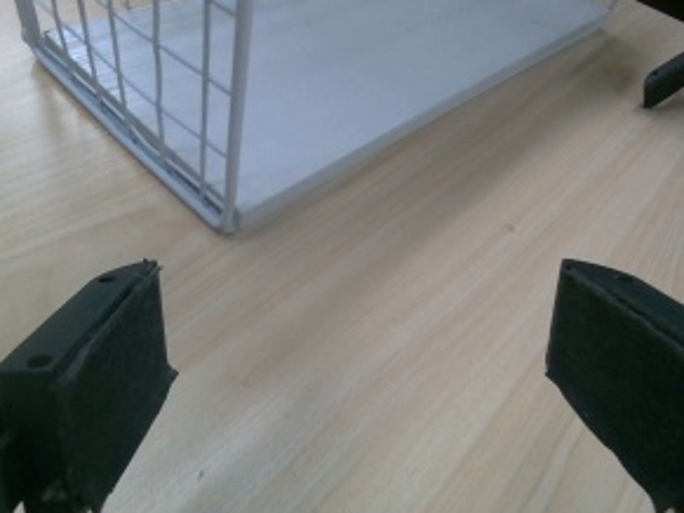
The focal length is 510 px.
[request] Please tell me the depth of pixel <69, 147> as seen from the camera. In cm, please.
[reply] 21.6 cm
[request] Which one's nearer, pixel <457, 114> or pixel <266, 229>?
[reply] pixel <266, 229>
[request] dist pixel <443, 297> to pixel <457, 114> (cm)?
[reply] 13.7 cm
[request] From the viewpoint of this shot, is pixel <132, 248> under 8 cm away? Reply YES or NO.
[reply] NO
[request] What's the depth to pixel <48, 255> (cm)?
[reply] 18.0 cm
[request] Measured from the camera, is pixel <15, 415> farther than pixel <443, 297>? Reply YES or NO.
[reply] NO
